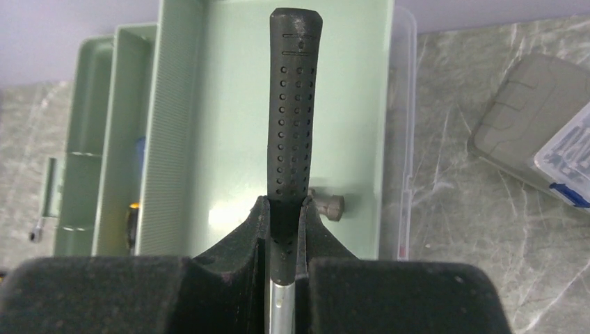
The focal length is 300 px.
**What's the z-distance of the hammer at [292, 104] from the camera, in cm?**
It's 11.3 centimetres away.

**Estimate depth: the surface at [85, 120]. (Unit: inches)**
Roughly 16.6 inches.

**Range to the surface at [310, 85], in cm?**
Approximately 11.2 centimetres.

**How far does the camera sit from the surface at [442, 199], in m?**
It's 0.368 metres away.

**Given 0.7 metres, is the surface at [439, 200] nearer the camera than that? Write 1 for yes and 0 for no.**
1

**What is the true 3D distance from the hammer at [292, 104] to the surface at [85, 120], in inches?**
I get 17.0 inches.

